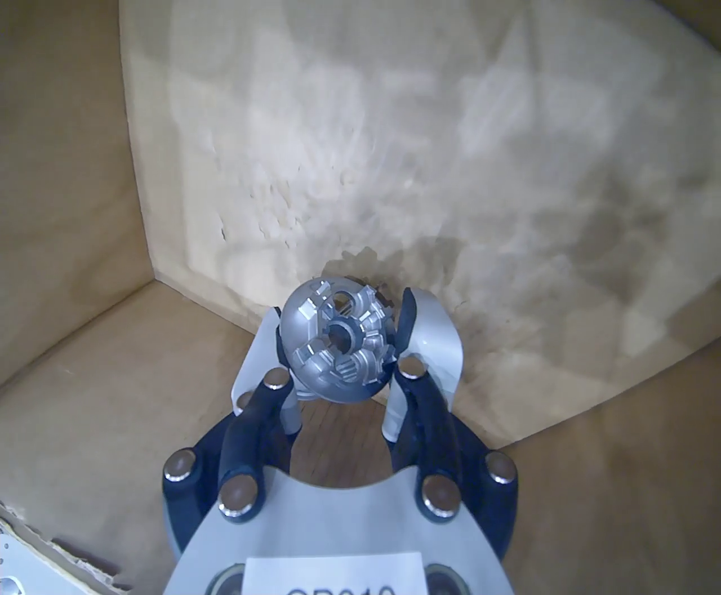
How far is the surface at (441, 468) from me, looking through this camera?
A) 2 in
B) 3 in
B
